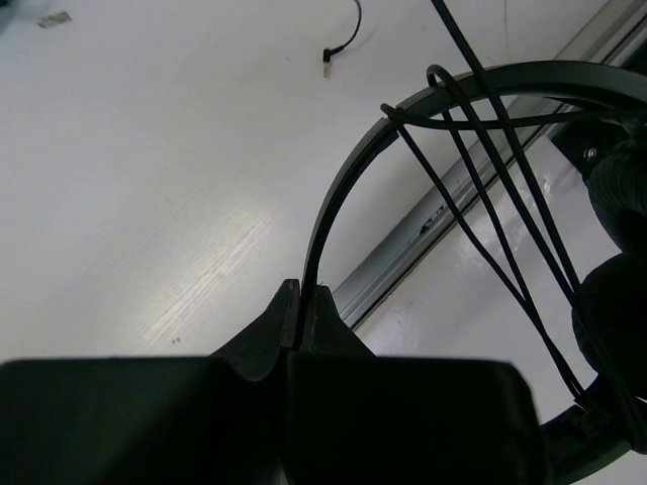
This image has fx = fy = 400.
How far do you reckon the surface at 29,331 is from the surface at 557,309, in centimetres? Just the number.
54.2

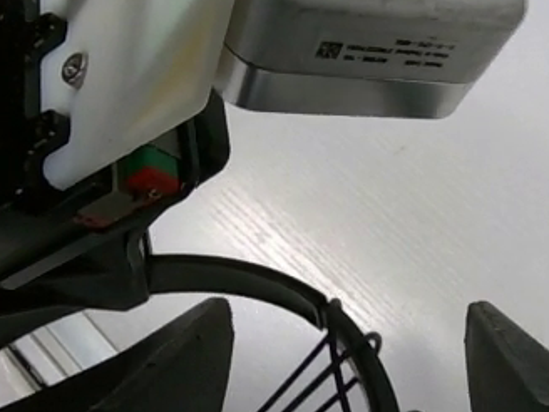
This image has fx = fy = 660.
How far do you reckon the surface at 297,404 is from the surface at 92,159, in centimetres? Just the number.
24.8

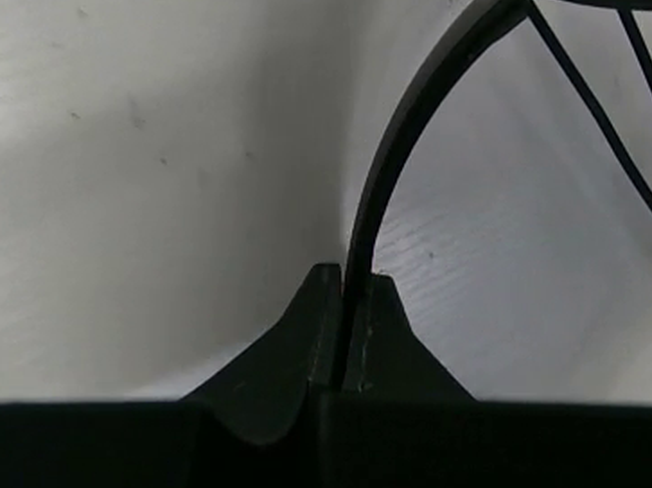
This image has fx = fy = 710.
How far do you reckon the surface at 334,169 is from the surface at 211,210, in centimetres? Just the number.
2.7

